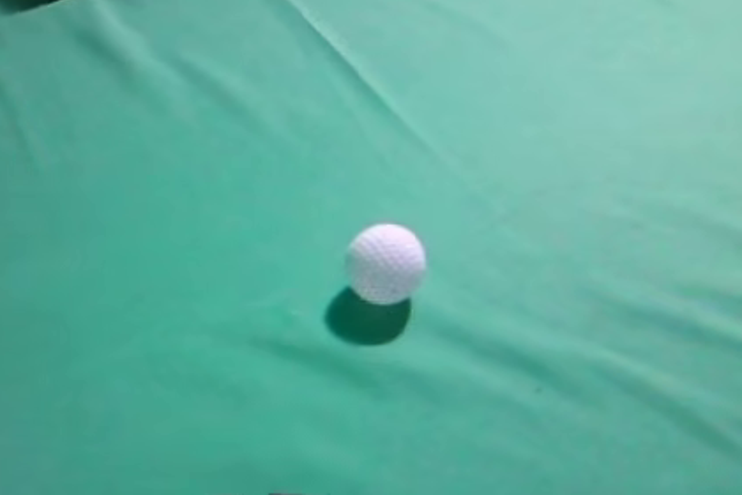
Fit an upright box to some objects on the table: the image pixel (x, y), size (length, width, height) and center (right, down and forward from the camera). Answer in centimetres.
1. white ball: [386, 262], [3.7, 2.6, 4.0], [0.7, 1.4, 44.1] cm

